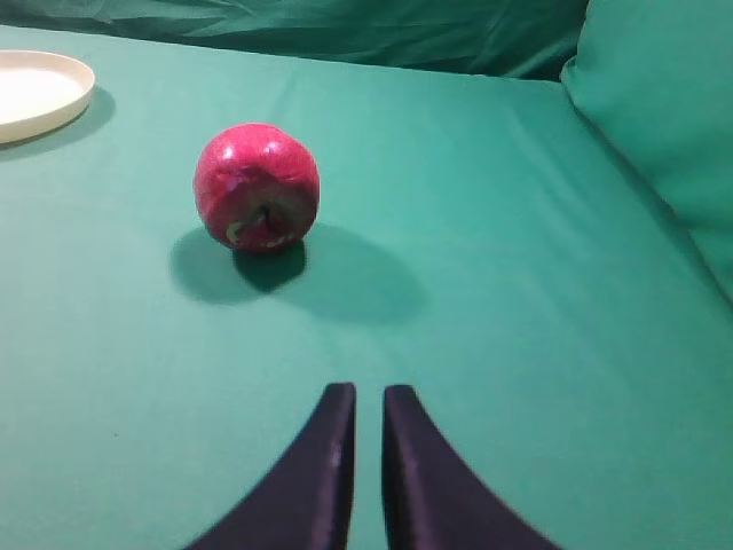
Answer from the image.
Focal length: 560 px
How wide is the apple from the gripper's point of view?
Options: 7.5 centimeters | 16.3 centimeters | 1.6 centimeters | 3.4 centimeters
Answer: 7.5 centimeters
Estimate depth: the apple.
Options: 63.9 centimeters | 45.5 centimeters | 23.2 centimeters | 32.5 centimeters
Answer: 32.5 centimeters
The yellow plate is how far from the camera?
Options: 51.4 centimeters | 28.1 centimeters
Answer: 51.4 centimeters
